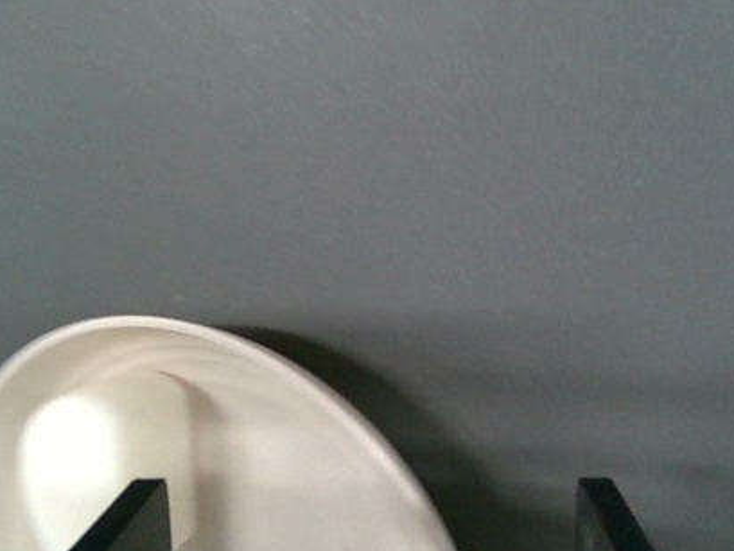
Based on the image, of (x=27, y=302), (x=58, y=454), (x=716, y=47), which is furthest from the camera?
(x=27, y=302)

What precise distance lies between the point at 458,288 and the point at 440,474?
5.7 centimetres

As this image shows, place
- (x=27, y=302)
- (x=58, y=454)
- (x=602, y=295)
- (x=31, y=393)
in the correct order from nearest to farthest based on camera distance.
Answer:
1. (x=602, y=295)
2. (x=58, y=454)
3. (x=31, y=393)
4. (x=27, y=302)

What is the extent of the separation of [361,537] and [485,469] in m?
0.044

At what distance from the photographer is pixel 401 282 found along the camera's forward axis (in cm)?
20.0

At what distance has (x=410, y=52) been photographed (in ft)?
0.616

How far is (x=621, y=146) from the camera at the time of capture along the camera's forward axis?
171 mm

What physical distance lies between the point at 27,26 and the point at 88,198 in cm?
6.1

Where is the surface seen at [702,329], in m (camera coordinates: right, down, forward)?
(0.085, 0.014, 0.172)

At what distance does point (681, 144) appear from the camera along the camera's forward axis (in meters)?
0.166

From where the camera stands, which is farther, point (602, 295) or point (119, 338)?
point (119, 338)

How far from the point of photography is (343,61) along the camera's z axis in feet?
0.642

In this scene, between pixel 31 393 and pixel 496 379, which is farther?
pixel 31 393

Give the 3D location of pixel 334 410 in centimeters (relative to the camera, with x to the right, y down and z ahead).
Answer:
(-0.9, 3.6, 19.1)

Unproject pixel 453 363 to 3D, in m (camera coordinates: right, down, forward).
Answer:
(0.025, 0.025, 0.199)

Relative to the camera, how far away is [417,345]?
20.2cm

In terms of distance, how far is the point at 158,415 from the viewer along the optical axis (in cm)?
20.9

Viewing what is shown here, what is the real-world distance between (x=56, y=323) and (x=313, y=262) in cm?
10.5

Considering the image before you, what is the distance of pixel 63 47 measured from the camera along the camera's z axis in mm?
232

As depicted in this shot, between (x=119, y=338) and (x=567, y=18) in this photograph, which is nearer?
(x=567, y=18)

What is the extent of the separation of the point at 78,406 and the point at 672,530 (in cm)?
16.8

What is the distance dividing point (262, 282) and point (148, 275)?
43 millimetres

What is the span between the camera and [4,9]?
9.38 inches
